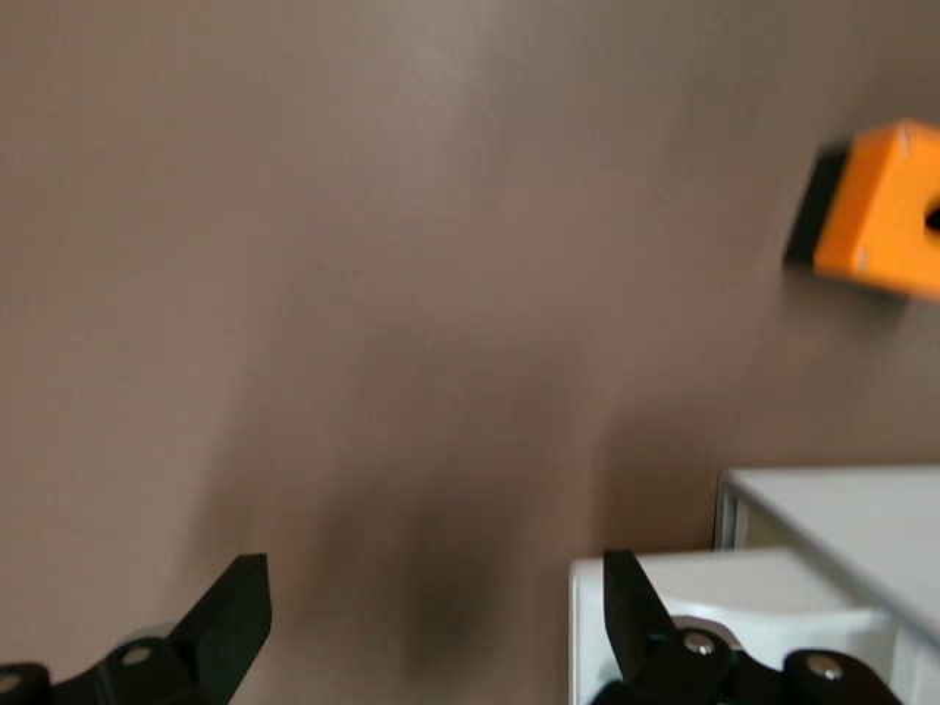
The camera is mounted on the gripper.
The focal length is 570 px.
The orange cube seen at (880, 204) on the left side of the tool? No
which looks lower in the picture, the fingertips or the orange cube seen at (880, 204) In the picture, the fingertips appear lower than the orange cube seen at (880, 204).
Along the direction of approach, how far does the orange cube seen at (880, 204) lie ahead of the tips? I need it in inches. About 5 in along the axis.
